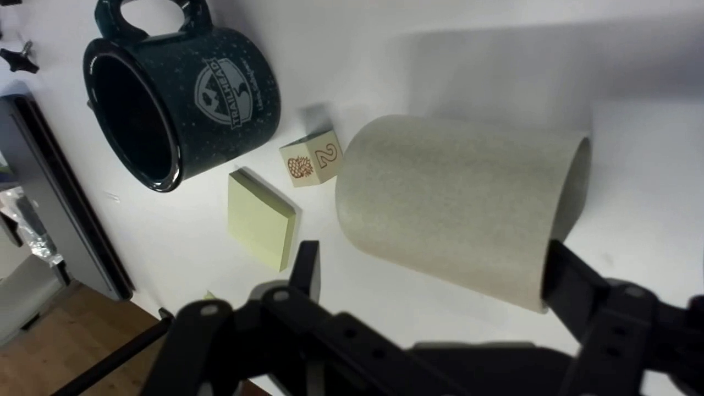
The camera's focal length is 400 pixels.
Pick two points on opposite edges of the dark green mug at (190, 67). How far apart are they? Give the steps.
Physical size ≈ 12.5 cm
Edges: (96, 115), (248, 39)
Size in the image = √((248 − 96)² + (115 − 39)²) = 170 px
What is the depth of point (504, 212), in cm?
15.0
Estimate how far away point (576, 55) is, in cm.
17.6
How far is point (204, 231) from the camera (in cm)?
49.1
